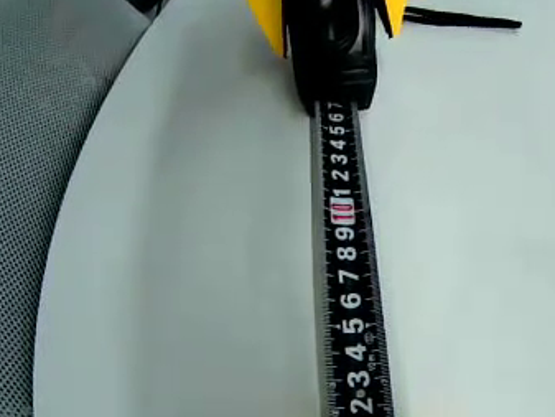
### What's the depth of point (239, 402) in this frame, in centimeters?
about 12.6 cm

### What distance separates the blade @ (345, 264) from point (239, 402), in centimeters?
about 7.2 cm

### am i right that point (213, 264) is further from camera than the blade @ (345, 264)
yes

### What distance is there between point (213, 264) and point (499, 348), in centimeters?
about 13.2 cm

